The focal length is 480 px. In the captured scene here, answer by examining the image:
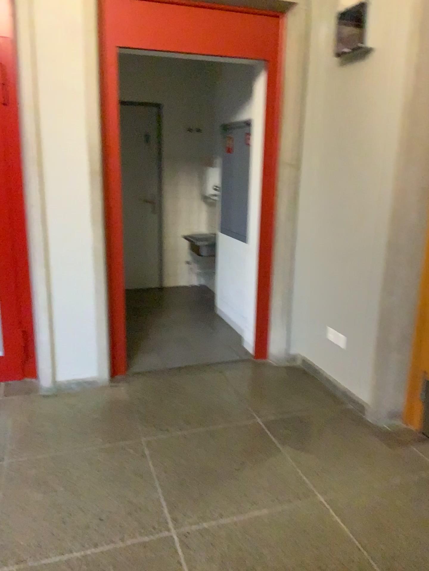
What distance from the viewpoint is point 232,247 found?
422 cm

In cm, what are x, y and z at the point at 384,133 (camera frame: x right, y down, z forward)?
(91, -78, 254)

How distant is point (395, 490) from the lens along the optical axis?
2.17 metres

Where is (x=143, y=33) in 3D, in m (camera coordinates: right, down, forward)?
(-0.42, -1.45, 2.81)

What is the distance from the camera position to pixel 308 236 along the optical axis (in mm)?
3332

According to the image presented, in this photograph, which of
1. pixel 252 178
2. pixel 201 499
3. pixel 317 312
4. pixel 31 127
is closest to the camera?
pixel 201 499

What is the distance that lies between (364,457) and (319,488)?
14.9 inches

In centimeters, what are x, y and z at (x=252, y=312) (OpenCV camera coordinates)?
(29, 25, 360)

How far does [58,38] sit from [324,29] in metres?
1.57

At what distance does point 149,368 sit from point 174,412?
2.15ft

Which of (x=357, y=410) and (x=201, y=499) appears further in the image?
(x=357, y=410)

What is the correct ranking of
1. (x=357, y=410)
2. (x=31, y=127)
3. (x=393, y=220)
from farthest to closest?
(x=357, y=410) > (x=31, y=127) > (x=393, y=220)

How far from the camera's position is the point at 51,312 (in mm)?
2922

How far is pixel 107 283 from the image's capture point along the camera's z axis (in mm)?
3041

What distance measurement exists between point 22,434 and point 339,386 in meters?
1.92

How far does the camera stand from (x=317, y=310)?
3.33m

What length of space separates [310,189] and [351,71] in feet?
2.52

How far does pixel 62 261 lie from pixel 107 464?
48.2 inches

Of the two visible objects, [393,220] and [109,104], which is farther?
[109,104]

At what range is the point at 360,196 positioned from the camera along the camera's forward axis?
9.23 feet

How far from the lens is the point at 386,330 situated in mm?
2598

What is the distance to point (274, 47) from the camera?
306 centimetres

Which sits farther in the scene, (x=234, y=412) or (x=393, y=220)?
(x=234, y=412)
